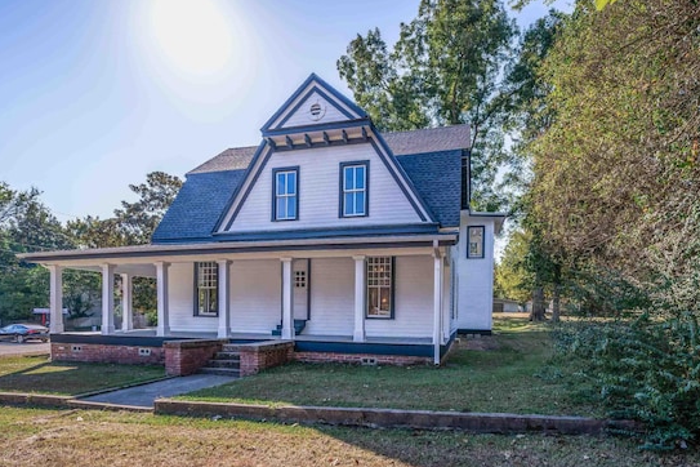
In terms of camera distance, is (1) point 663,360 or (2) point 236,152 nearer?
(1) point 663,360

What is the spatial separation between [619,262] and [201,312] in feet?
39.6

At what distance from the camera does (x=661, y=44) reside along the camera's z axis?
24.5ft

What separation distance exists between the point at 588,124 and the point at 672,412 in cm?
632

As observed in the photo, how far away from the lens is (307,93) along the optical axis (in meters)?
14.2

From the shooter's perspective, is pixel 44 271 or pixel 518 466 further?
pixel 44 271

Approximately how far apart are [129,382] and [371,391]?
18.1ft

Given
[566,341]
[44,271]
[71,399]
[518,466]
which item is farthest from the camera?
[44,271]

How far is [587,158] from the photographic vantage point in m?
9.99

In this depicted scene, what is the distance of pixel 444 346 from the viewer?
1178 centimetres

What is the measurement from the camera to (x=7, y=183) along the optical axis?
139 ft

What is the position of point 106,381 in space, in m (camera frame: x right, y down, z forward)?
(-5.47, 3.31, 9.65)

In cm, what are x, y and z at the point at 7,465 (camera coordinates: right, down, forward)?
(-370, 249, 454)

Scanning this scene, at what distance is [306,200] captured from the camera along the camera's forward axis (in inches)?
563

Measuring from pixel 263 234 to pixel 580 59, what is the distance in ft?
31.6

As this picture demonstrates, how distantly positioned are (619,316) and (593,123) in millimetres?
4807

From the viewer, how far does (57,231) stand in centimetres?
4754

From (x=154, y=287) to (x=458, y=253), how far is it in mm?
19154

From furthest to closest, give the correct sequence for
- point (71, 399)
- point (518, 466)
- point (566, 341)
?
1. point (71, 399)
2. point (566, 341)
3. point (518, 466)

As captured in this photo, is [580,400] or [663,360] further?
[580,400]

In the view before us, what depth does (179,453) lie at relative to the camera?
4.92m

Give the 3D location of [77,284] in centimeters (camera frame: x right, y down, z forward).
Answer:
(-2183, 409, 3464)

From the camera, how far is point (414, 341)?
1189 centimetres
